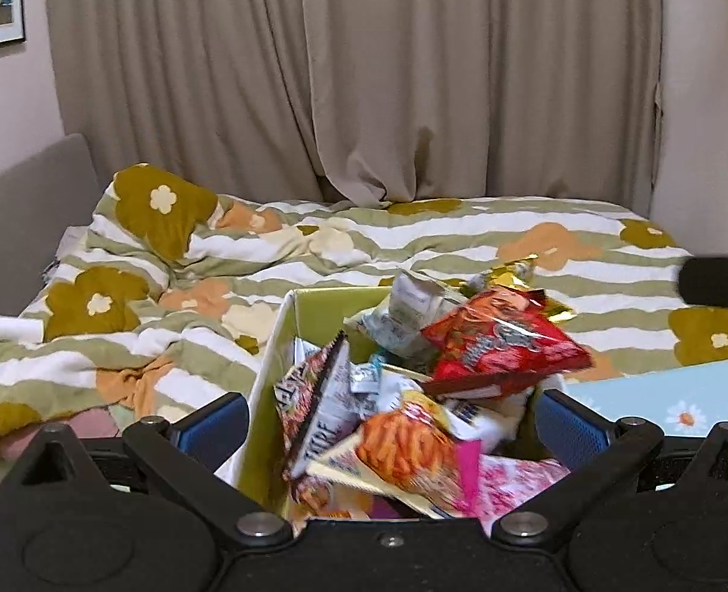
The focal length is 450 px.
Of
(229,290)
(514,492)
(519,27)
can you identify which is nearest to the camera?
(514,492)

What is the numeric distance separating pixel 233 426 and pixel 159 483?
4.9cm

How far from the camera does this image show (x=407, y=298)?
0.394m

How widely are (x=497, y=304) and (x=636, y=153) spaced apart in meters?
1.492

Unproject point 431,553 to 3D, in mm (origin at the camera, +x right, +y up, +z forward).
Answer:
(9, -36, 55)

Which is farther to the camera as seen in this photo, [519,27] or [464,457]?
[519,27]

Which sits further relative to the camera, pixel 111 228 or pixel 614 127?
pixel 614 127

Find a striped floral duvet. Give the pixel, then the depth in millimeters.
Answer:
[340, 249], 1159 millimeters

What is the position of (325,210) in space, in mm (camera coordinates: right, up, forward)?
(-126, 274, 1412)

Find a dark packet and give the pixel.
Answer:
[310,404]

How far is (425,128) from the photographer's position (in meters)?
1.318

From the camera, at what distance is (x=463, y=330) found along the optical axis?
310mm

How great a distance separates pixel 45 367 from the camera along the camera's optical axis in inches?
26.36

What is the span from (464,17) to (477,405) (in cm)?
130.6

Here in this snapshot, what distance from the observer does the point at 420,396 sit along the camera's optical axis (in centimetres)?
29.5

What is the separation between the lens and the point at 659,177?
1.346m

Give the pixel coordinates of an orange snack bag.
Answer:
(405, 450)

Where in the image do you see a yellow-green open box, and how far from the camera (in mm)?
(274, 351), 401 mm

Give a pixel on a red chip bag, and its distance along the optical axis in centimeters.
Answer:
[504,348], 29.0 centimeters

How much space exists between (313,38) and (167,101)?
56.5 cm

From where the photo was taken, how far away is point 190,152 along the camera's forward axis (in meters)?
1.434

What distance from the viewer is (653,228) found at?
1.189 meters
